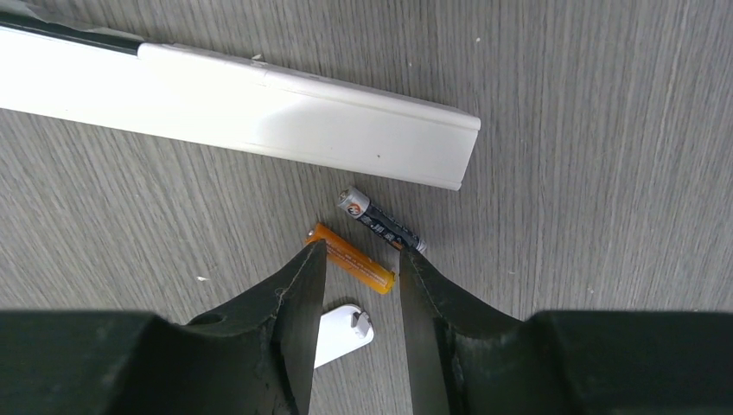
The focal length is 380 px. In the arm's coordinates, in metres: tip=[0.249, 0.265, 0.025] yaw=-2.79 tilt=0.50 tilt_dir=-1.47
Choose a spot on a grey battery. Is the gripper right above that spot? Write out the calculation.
Grey battery: pixel (354, 202)
Where the gripper would land: (357, 236)
Error right in the image ≈ -0.003 m
Error up in the image ≈ 0.019 m
Image right, in the arm's axes = (cos(yaw), sin(yaw)) = (cos(-2.79), sin(-2.79)) = (-0.939, -0.344)
Image up, in the arm's axes = (-sin(yaw), cos(yaw)) = (0.344, -0.939)
Move = error right × image right + error up × image up = -0.003 × (-0.939, -0.344) + 0.019 × (0.344, -0.939) = (0.009, -0.017) m
Goal = tip + move = (0.249, 0.265) + (0.009, -0.017) = (0.258, 0.248) m
Distance to move = √(0.009² + (-0.017)²) = 0.019 m
Lined up (within 0.02 m)? 0.019 < 0.02, so yes
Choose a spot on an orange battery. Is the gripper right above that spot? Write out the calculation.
Orange battery: pixel (344, 254)
Where the gripper would land: (357, 236)
Error right in the image ≈ -0.006 m
Error up in the image ≈ -0.005 m
Image right, in the arm's axes = (cos(yaw), sin(yaw)) = (cos(-2.79), sin(-2.79)) = (-0.939, -0.344)
Image up, in the arm's axes = (-sin(yaw), cos(yaw)) = (0.344, -0.939)
Move = error right × image right + error up × image up = -0.006 × (-0.939, -0.344) + (-0.005) × (0.344, -0.939) = (0.004, 0.007) m
Goal = tip + move = (0.249, 0.265) + (0.004, 0.007) = (0.253, 0.272) m
Distance to move = √(0.004² + 0.007²) = 0.008 m
Lined up (within 0.02 m)? 0.008 < 0.02, so yes
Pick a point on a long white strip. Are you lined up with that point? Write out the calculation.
Long white strip: pixel (179, 92)
Where the gripper would land: (357, 236)
Error right in the image ≈ -0.053 m
Error up in the image ≈ 0.063 m
Image right, in the arm's axes = (cos(yaw), sin(yaw)) = (cos(-2.79), sin(-2.79)) = (-0.939, -0.344)
Image up, in the arm's axes = (-sin(yaw), cos(yaw)) = (0.344, -0.939)
Move = error right × image right + error up × image up = -0.053 × (-0.939, -0.344) + 0.063 × (0.344, -0.939) = (0.071, -0.041) m
Goal = tip + move = (0.249, 0.265) + (0.071, -0.041) = (0.320, 0.224) m
Distance to move = √(0.071² + (-0.041)²) = 0.082 m
Lined up (within 0.02 m)? 0.082 ≥ 0.02, so no
